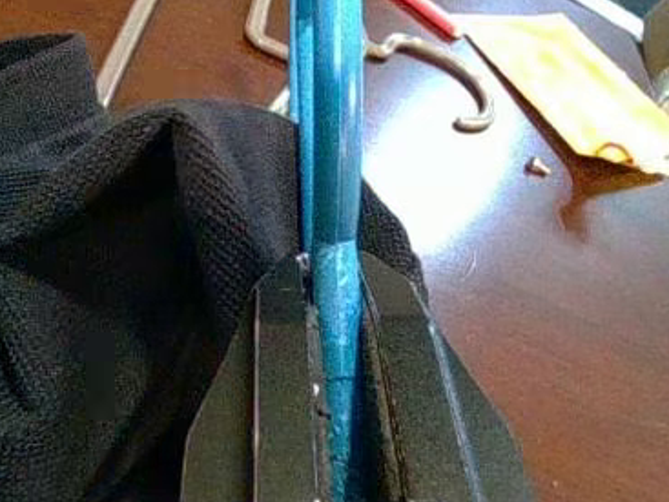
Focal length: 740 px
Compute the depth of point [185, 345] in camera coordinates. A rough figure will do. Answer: 13 cm.
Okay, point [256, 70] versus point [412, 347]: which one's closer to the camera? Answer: Point [412, 347].
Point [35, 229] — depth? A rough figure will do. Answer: 12 cm.
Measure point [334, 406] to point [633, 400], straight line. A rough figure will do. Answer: 29 cm.
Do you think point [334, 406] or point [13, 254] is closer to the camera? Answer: Point [334, 406].
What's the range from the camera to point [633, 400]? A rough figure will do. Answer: 33 cm.
